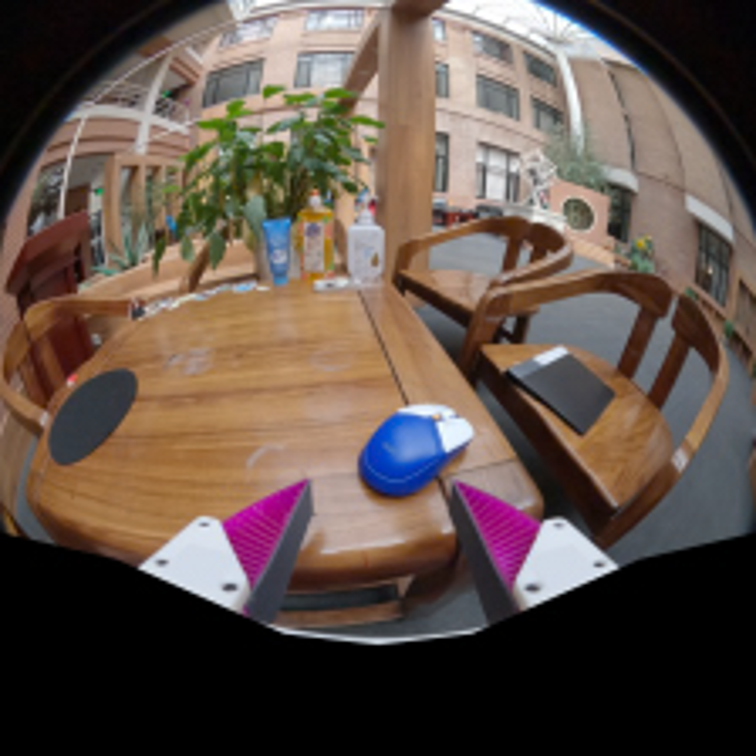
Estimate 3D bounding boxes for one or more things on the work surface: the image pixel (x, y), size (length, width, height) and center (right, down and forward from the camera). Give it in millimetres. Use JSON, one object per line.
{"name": "blue and white mouse", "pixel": [413, 447], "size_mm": [99, 55, 37], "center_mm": [33, 59, 238]}

